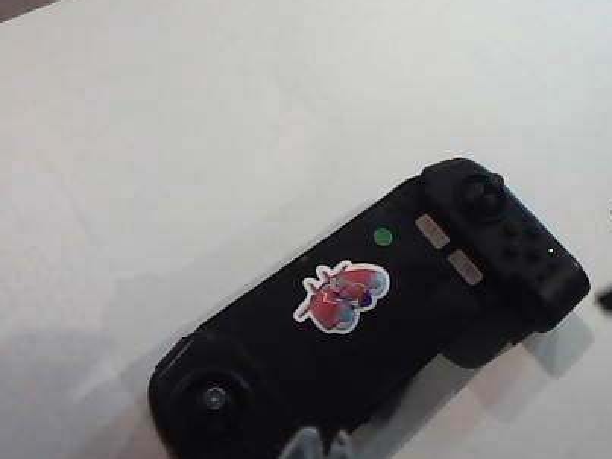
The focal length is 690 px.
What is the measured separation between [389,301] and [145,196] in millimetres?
140

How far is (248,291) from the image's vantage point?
0.345 meters

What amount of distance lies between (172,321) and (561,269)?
0.200 meters

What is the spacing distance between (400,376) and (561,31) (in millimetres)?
304

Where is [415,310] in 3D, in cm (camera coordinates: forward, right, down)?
(34.5, 5.5, 4.1)

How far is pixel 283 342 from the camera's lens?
0.329m

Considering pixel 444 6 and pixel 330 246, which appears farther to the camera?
pixel 444 6

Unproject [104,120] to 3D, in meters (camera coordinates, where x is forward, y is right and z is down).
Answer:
(0.389, -0.109, -0.060)

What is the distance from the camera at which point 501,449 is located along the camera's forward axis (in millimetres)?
355

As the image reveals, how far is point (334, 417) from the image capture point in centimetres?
31.6

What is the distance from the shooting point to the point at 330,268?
0.350 metres

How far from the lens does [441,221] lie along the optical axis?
0.365 metres

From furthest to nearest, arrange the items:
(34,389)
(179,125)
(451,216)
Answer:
(179,125) → (451,216) → (34,389)

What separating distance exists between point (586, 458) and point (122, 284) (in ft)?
0.841

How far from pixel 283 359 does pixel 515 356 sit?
136 millimetres

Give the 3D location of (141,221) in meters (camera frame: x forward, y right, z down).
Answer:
(0.371, -0.084, -0.005)

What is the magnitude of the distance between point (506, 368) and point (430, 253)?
78 millimetres

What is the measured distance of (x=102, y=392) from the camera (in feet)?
1.097

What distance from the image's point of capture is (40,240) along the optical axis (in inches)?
14.07

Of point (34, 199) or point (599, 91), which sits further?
point (599, 91)

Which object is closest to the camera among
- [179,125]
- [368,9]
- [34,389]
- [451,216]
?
[34,389]

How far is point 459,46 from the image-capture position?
18.20 inches

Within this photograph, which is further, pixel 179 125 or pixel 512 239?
pixel 179 125
